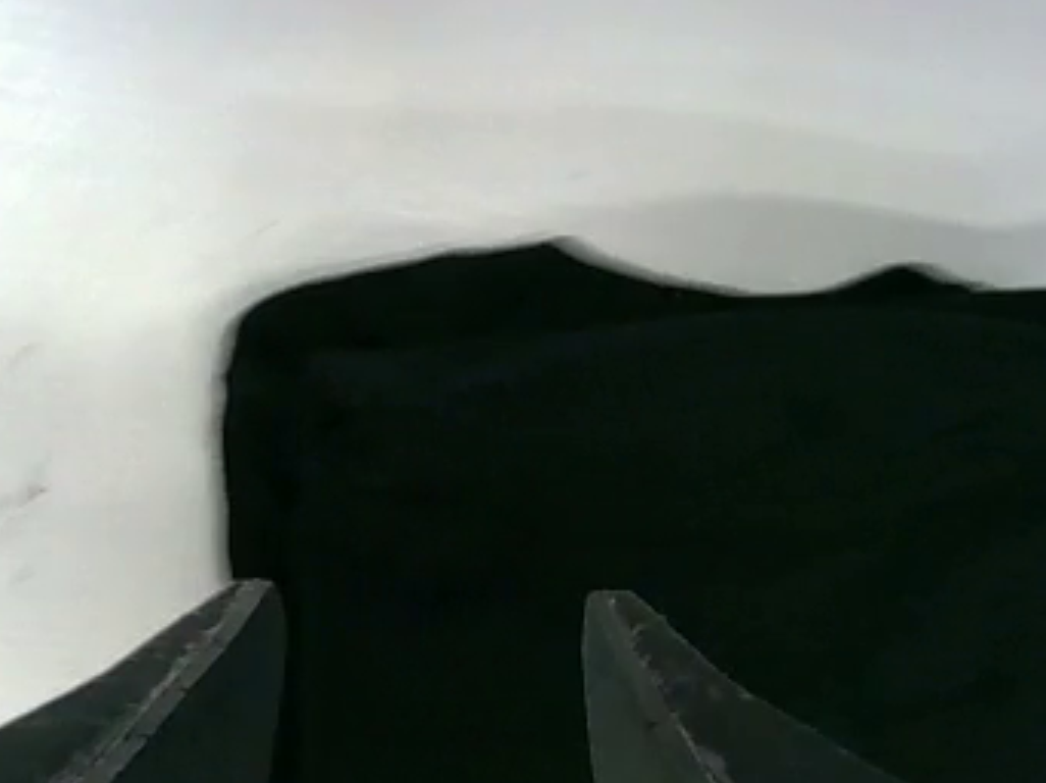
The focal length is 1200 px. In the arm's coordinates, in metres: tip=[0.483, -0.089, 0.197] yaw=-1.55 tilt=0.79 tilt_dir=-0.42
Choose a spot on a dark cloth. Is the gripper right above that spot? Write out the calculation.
Dark cloth: at (854, 484)
Going straight down, the gripper lands at: (197, 428)
Offset right in the image ≈ 0.196 m
Offset up in the image ≈ -0.026 m
Image right, in the arm's axes = (cos(yaw), sin(yaw)) = (cos(-1.55), sin(-1.55)) = (0.021, -1.000)
Image up, in the arm's axes = (-sin(yaw), cos(yaw)) = (1.000, 0.021)
Move = offset right · image right + offset up · image up = 0.196 · (0.021, -1.000) + (-0.026) · (1.000, 0.021) = (-0.022, -0.197) m
Goal = tip + move = (0.483, -0.089) + (-0.022, -0.197) = (0.461, -0.286) m
Length of the move = √((-0.022)² + (-0.197)²) = 0.198 m
Lined up (within 0.02 m)? 0.198 ≥ 0.02, so no
